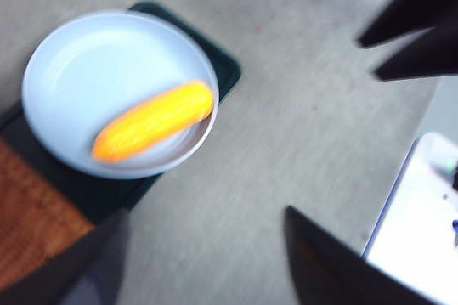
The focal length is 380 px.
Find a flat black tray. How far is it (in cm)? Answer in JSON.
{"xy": [222, 65], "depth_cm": 49.1}
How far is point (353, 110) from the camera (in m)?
0.51
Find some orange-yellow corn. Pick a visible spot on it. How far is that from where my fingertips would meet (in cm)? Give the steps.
Where the fingertips would meet: pixel (210, 218), depth ≈ 12.3 cm
Orange-yellow corn: pixel (154, 121), depth ≈ 40.0 cm
Forward = object depth − fingertip depth = 40.0 − 12.3 = 27.7 cm
Right of the fingertips ≈ -5.6 cm
Down from the fingertips ≈ -3.4 cm
Straight-line distance = √(forward² + right² + down²) = √(27.7² + (-5.6)² + (-3.4)²) = 28.5 cm
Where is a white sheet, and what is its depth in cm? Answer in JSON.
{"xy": [421, 236], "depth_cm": 44.9}
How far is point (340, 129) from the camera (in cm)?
49.3
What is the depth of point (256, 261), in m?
0.40
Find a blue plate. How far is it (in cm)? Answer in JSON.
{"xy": [91, 65], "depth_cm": 45.3}
